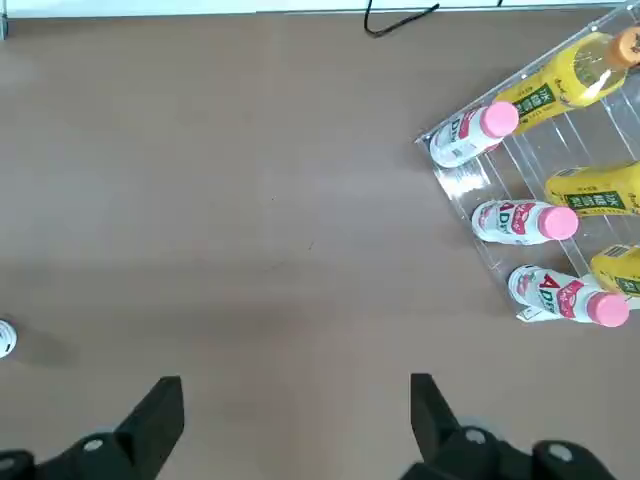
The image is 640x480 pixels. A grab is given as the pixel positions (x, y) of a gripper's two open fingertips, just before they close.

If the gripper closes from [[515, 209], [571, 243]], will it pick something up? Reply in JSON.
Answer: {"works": true}

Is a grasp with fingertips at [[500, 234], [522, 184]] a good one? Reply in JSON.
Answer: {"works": false, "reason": "misses"}

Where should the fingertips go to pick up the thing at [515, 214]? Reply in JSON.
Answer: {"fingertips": [[538, 249], [541, 196]]}

